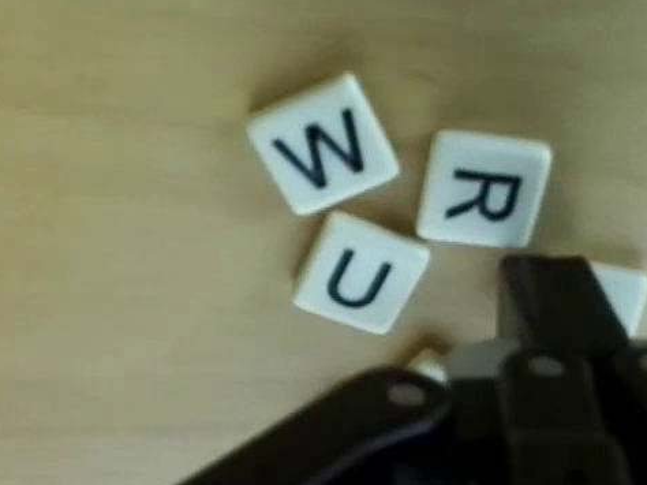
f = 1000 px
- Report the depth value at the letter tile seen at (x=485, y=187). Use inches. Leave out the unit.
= 6.3
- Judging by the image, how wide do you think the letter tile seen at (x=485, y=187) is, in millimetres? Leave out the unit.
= 19
